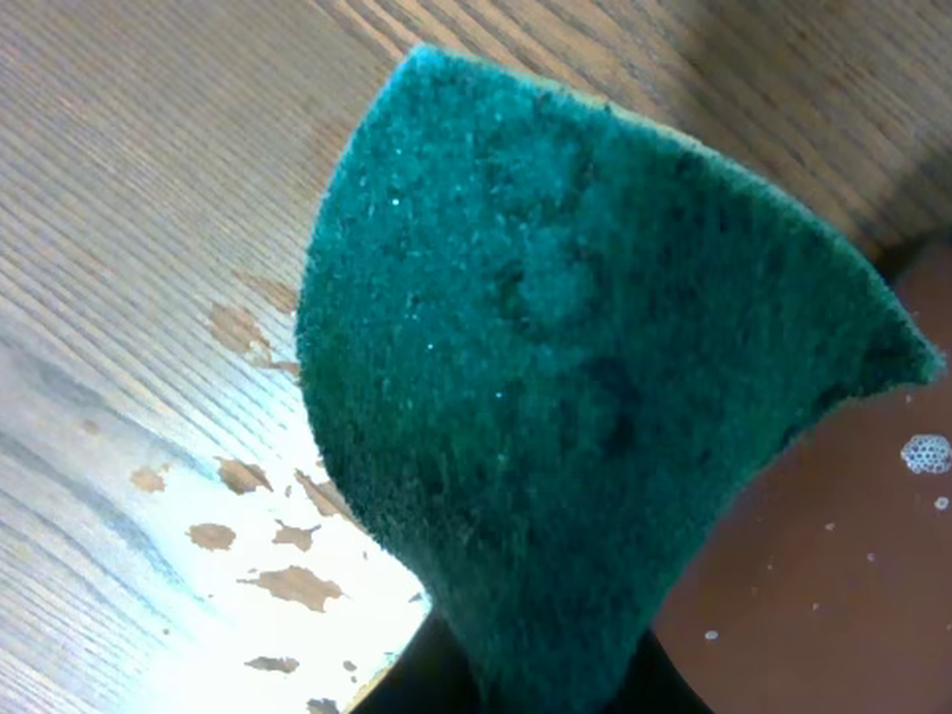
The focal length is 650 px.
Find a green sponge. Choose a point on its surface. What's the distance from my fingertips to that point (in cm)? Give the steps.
Where the fingertips would meet: at (528, 586), depth ~ 9.5 cm
Green sponge: at (594, 318), depth ~ 6.5 cm
Ahead = object depth - fingertip depth = 6.5 - 9.5 = -3.0 cm
Right of the fingertips ~ 0.7 cm
Down from the fingertips ~ -3.8 cm
Total distance = sqrt(ahead**2 + right**2 + down**2) = sqrt((-3.0)**2 + 0.7**2 + (-3.8)**2) = 4.9 cm
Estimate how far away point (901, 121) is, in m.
0.249
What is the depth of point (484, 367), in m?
0.066
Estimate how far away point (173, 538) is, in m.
0.294
